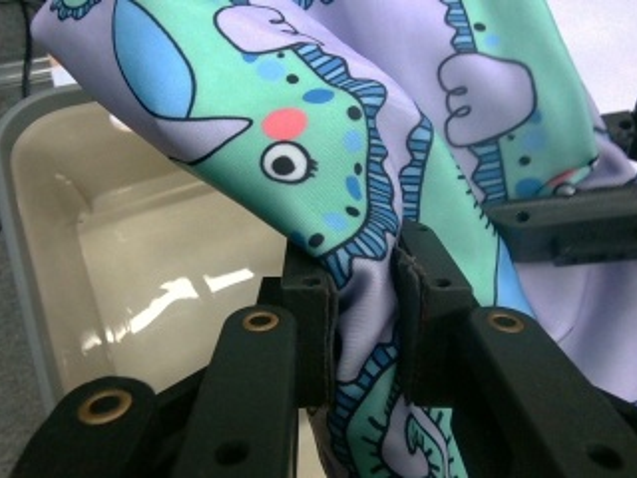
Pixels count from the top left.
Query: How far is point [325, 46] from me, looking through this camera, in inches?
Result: 3.6
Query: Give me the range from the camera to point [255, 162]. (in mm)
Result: 81
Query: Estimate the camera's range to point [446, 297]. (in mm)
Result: 73
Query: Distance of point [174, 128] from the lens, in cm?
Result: 8.0
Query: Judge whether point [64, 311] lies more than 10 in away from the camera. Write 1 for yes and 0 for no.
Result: 0
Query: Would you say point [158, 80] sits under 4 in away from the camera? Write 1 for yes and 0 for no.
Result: 1
